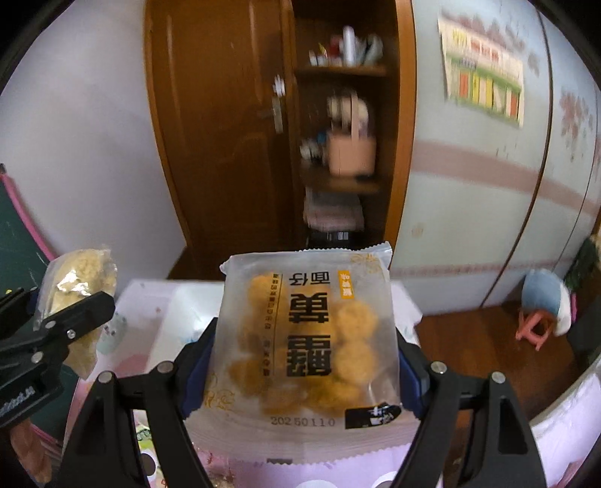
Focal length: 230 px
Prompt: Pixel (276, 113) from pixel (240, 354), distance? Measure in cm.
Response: 129.0 cm.

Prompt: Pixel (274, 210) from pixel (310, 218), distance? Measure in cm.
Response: 47.9 cm.

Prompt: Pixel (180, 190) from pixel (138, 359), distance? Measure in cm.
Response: 134.1 cm.

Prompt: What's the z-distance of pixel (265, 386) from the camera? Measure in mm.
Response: 75 mm.

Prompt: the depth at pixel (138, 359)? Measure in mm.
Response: 323 mm.

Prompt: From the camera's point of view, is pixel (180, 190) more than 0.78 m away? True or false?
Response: True.

